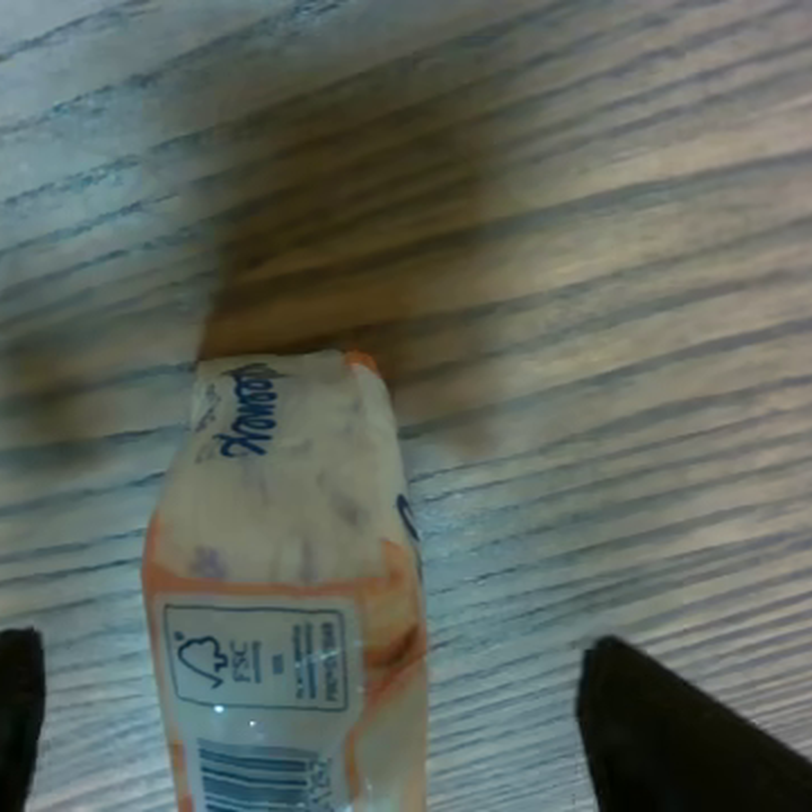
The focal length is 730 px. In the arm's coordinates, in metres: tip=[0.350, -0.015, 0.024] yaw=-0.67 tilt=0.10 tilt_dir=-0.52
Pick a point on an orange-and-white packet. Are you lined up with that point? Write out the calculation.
Orange-and-white packet: at (287, 589)
Spot straight below the gripper: (298, 538)
Gap right in the image: about -0.003 m
Gap up in the image: about 0.025 m (measured parallel to the ground, though from here the point appears below the landing spot)
Image right, in the arm's axes = (cos(yaw), sin(yaw)) = (cos(-0.67), sin(-0.67)) = (0.784, -0.621)
Image up, in the arm's axes = (-sin(yaw), cos(yaw)) = (0.621, 0.784)
Move = gap right * image right + gap up * image up = -0.003 * (0.784, -0.621) + 0.025 * (0.621, 0.784) = (0.013, 0.021) m
Target = tip + move = (0.350, -0.015) + (0.013, 0.021) = (0.363, 0.006) m
Distance to move = sqrt(0.013^2 + 0.021^2) = 0.025 m
Lined up (within 0.02 m)? 0.025 >= 0.02, so no
